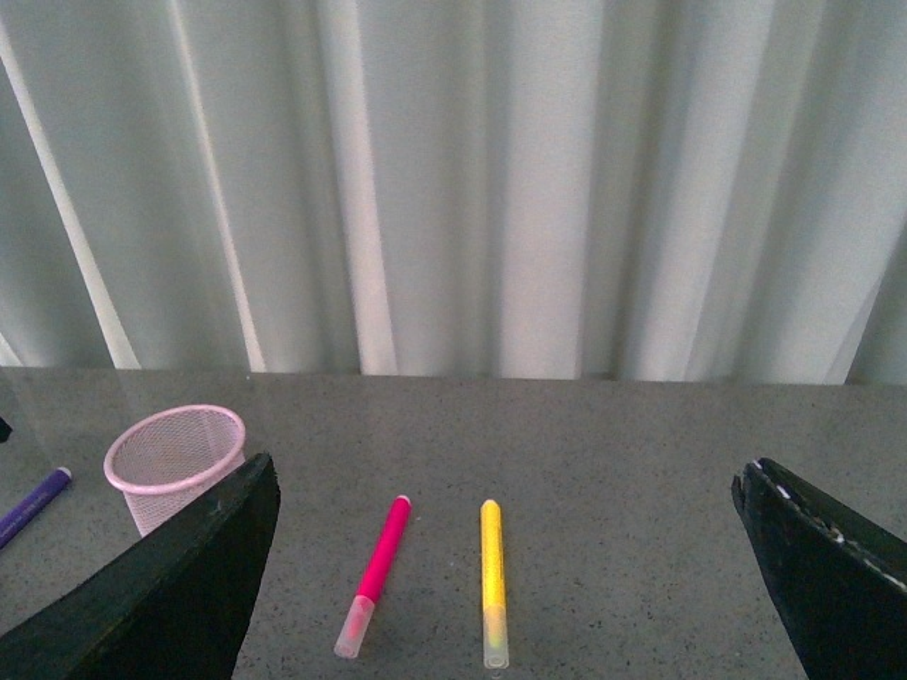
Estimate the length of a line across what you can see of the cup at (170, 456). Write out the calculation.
Real span ≈ 9.1 cm
Endpoints: (122, 492), (233, 411)
Span in pixels = √((233 − 122)² + (492 − 411)²) = 137 px
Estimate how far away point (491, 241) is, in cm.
60.4
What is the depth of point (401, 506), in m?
0.46
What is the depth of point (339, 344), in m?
0.69
